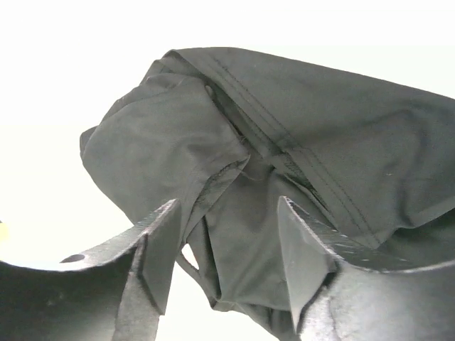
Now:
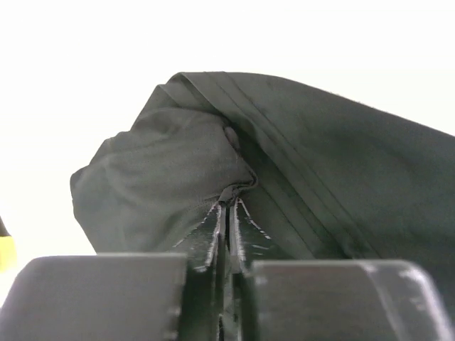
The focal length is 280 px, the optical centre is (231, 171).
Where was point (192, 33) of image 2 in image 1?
[181, 25]
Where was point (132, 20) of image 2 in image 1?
[136, 19]
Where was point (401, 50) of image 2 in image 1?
[303, 24]
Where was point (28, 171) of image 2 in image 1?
[31, 153]
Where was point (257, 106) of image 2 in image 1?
[225, 65]
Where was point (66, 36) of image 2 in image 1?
[79, 35]
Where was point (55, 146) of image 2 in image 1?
[63, 125]
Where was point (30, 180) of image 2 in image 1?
[33, 161]
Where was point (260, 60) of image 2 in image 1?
[226, 38]
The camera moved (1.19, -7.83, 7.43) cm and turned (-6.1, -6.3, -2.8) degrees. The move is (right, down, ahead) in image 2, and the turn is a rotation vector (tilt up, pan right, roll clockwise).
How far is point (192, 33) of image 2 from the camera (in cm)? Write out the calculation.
Match in image 1: (181, 25)
Lens distortion: small
Without the rotation = (181, 25) rotated by (6.1, 6.3, 2.8) degrees = (218, -15)
Disparity in y = -15 - 33 = -48 px
Pixels from centre = -15 - 171 = -186 px
Depth = (focal length * move down - pixels from centre * move ahead) / disparity = (280 * (-7.83) - (-186) * 7.43) / (-48) = (-2192.4 - (-1381.98)) / (-48) = -810.42 / (-48) = 16.9 cm
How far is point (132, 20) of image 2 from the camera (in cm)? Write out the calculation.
Match in image 1: (136, 19)
Lens distortion: small
Without the rotation = (136, 19) rotated by (6.1, 6.3, 2.8) degrees = (173, -21)
Disparity in x = 173 - 132 = 41 px
Pixels from centre = 173 - 231 = -58 px
Depth = (focal length * move right - pixels from centre * move ahead) / disparity = (280 * 1.19 - (-58) * 7.43) / 41 = (333.2 - (-430.94)) / 41 = 764.14 / 41 = 18.6 cm
